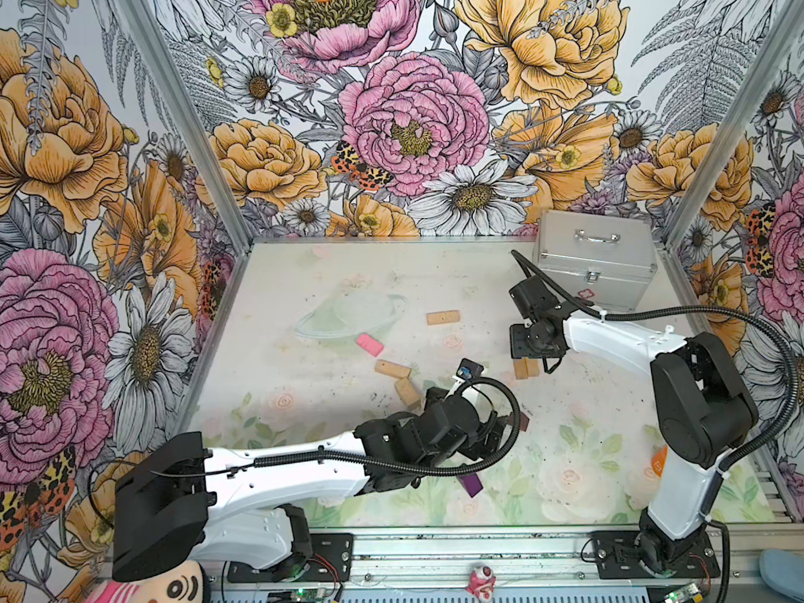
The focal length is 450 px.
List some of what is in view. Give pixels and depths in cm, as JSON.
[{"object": "natural block behind yellow", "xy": [439, 317], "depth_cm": 105.9}, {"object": "aluminium front rail", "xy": [608, 568], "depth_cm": 74.1}]
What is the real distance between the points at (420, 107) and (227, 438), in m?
0.80
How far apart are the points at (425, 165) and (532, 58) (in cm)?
33.6
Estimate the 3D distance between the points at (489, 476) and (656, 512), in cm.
29.3
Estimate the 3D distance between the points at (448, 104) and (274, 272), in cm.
61.3
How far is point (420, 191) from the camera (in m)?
1.16
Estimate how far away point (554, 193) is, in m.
1.16
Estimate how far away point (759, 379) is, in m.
0.95
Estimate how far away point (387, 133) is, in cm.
102.7
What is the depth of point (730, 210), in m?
1.04
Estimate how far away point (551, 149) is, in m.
1.06
